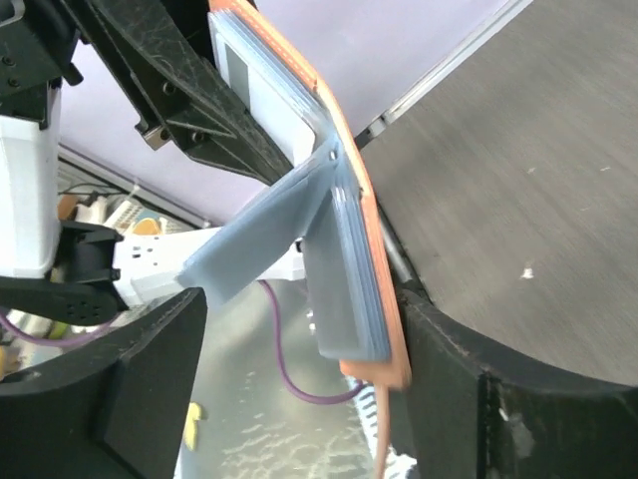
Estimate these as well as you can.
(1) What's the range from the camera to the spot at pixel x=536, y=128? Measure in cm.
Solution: 50.0 cm
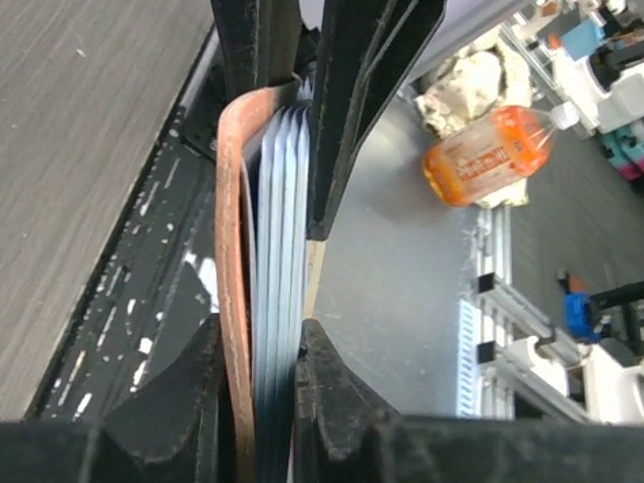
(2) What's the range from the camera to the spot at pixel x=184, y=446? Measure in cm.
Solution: 6.8 cm
